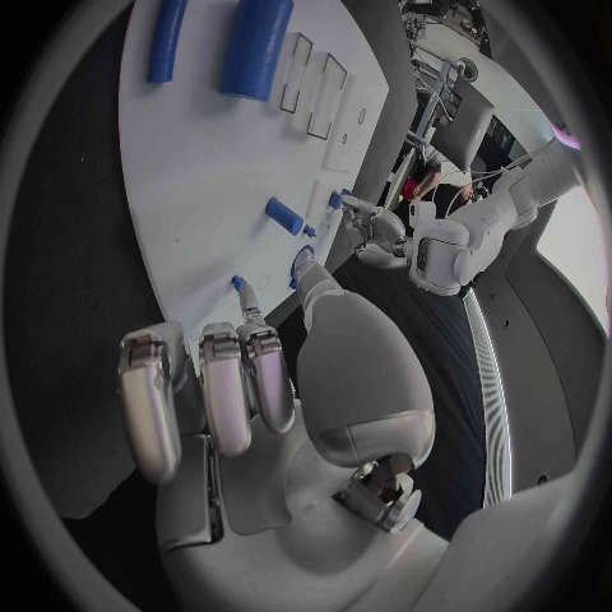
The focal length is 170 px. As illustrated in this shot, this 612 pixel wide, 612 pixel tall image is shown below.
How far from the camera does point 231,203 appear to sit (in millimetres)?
124

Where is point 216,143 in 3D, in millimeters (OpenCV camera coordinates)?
(-62, -93, 93)

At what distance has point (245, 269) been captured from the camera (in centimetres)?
18.7

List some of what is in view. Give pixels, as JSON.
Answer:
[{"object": "small blue peg", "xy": [240, 284]}]

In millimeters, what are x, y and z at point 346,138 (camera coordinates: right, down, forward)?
(66, -198, 203)

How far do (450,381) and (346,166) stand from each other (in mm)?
1598

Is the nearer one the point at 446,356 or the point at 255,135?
the point at 255,135

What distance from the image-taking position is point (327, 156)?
0.656 ft

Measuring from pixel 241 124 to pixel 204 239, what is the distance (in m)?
0.079

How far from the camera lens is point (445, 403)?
930 millimetres

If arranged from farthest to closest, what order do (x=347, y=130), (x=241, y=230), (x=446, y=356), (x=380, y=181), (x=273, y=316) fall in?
(x=446, y=356) > (x=380, y=181) > (x=273, y=316) > (x=347, y=130) > (x=241, y=230)

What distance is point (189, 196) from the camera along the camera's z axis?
0.310 feet

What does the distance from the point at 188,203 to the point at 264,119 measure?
3.36 inches

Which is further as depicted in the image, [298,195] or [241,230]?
[298,195]

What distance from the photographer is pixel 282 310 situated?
0.391 metres

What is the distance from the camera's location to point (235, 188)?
120mm

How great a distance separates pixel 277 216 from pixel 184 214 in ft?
0.276

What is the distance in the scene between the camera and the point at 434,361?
1131mm
